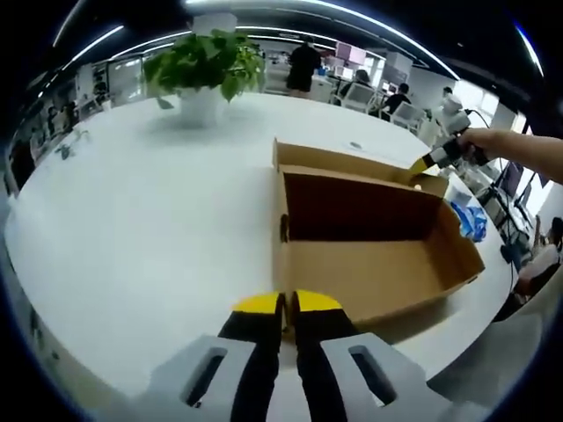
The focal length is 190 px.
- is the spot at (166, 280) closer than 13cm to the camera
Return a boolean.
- false
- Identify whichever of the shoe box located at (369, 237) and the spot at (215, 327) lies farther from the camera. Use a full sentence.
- Of the shoe box located at (369, 237) and the spot at (215, 327), the more remote from the camera is the shoe box located at (369, 237).
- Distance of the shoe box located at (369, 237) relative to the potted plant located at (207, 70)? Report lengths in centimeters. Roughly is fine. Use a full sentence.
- The potted plant located at (207, 70) and the shoe box located at (369, 237) sit about 49cm from each other.
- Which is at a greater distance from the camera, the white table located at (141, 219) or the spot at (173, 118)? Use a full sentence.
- Ranking the white table located at (141, 219) and the spot at (173, 118) by depth, the farther comes out as the spot at (173, 118).
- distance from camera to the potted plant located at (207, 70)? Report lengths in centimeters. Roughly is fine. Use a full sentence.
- In camera coordinates, the potted plant located at (207, 70) has a depth of 32cm.
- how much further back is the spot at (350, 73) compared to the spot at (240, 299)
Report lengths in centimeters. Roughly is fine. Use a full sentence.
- The depth of the spot at (350, 73) minus the depth of the spot at (240, 299) comes out to 241cm.
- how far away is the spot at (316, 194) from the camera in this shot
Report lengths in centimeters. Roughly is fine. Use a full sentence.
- In this image, the depth of the spot at (316, 194) is roughly 21cm.
